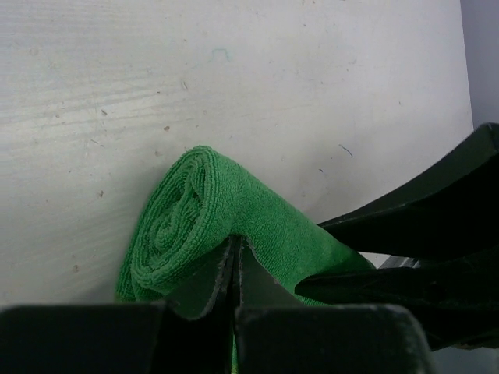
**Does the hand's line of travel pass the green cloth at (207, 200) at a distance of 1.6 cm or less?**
No.

